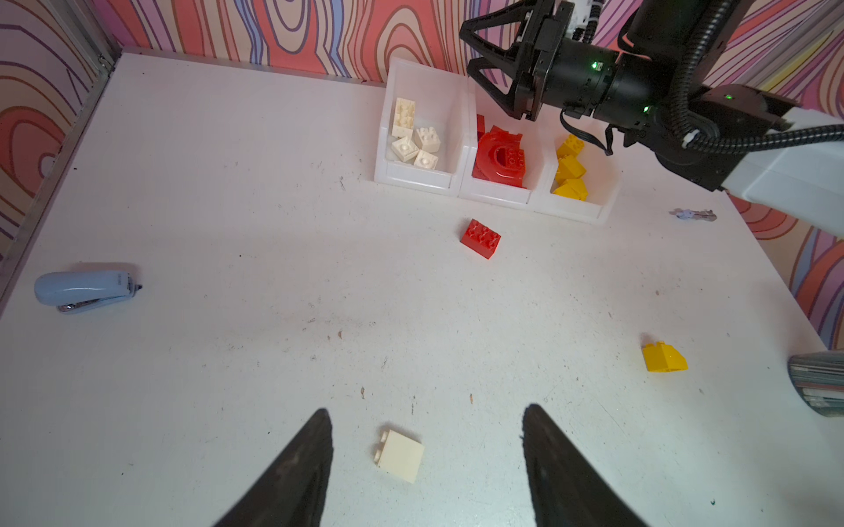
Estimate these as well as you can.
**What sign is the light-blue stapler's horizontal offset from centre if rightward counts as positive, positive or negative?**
Negative

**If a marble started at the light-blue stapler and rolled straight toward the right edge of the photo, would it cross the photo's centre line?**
Yes

